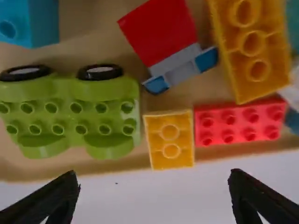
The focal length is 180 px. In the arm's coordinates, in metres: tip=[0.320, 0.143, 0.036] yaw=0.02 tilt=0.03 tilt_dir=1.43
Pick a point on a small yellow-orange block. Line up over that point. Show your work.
Small yellow-orange block: at (169, 140)
Going straight down, the gripper lands at: (153, 141)
Gap right in the image ≈ 0.011 m
Gap up in the image ≈ 0.001 m
Image right, in the arm's axes = (cos(yaw), sin(yaw)) = (cos(0.02), sin(0.02)) = (1.000, 0.020)
Image up, in the arm's axes = (-sin(yaw), cos(yaw)) = (-0.020, 1.000)
Move = gap right * image right + gap up * image up = 0.011 * (1.000, 0.020) + 0.001 * (-0.020, 1.000) = (0.011, 0.001) m
Goal = tip + move = (0.320, 0.143) + (0.011, 0.001) = (0.331, 0.144) m
Distance to move = sqrt(0.011^2 + 0.001^2) = 0.011 m
Lined up already (within 0.02 m)? 0.011 < 0.02, so yes
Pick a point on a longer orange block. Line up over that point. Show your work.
Longer orange block: at (252, 44)
Going straight down, the gripper lands at: (153, 141)
Gap right in the image ≈ 0.055 m
Gap up in the image ≈ 0.064 m
Image right, in the arm's axes = (cos(yaw), sin(yaw)) = (cos(0.02), sin(0.02)) = (1.000, 0.020)
Image up, in the arm's axes = (-sin(yaw), cos(yaw)) = (-0.020, 1.000)
Move = gap right * image right + gap up * image up = 0.055 * (1.000, 0.020) + 0.064 * (-0.020, 1.000) = (0.054, 0.065) m
Goal = tip + move = (0.320, 0.143) + (0.054, 0.065) = (0.374, 0.208) m
Distance to move = sqrt(0.054^2 + 0.065^2) = 0.085 m
Lined up already (within 0.02 m)? 0.085 >= 0.02, so no
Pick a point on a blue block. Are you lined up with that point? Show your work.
Blue block: at (32, 23)
Going straight down, the gripper lands at: (153, 141)
Gap right in the image ≈ -0.060 m
Gap up in the image ≈ 0.075 m
Image right, in the arm's axes = (cos(yaw), sin(yaw)) = (cos(0.02), sin(0.02)) = (1.000, 0.020)
Image up, in the arm's axes = (-sin(yaw), cos(yaw)) = (-0.020, 1.000)
Move = gap right * image right + gap up * image up = -0.060 * (1.000, 0.020) + 0.075 * (-0.020, 1.000) = (-0.061, 0.074) m
Goal = tip + move = (0.320, 0.143) + (-0.061, 0.074) = (0.259, 0.217) m
Distance to move = sqrt((-0.061)^2 + 0.074^2) = 0.096 m
Lined up (within 0.02 m)? 0.096 >= 0.02, so no
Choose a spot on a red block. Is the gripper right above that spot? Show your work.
Red block: at (239, 122)
Going straight down, the gripper lands at: (153, 141)
Gap right in the image ≈ 0.062 m
Gap up in the image ≈ 0.010 m
Image right, in the arm's axes = (cos(yaw), sin(yaw)) = (cos(0.02), sin(0.02)) = (1.000, 0.020)
Image up, in the arm's axes = (-sin(yaw), cos(yaw)) = (-0.020, 1.000)
Move = gap right * image right + gap up * image up = 0.062 * (1.000, 0.020) + 0.010 * (-0.020, 1.000) = (0.062, 0.011) m
Goal = tip + move = (0.320, 0.143) + (0.062, 0.011) = (0.382, 0.154) m
Distance to move = sqrt(0.062^2 + 0.011^2) = 0.063 m
Lined up (within 0.02 m)? 0.063 >= 0.02, so no
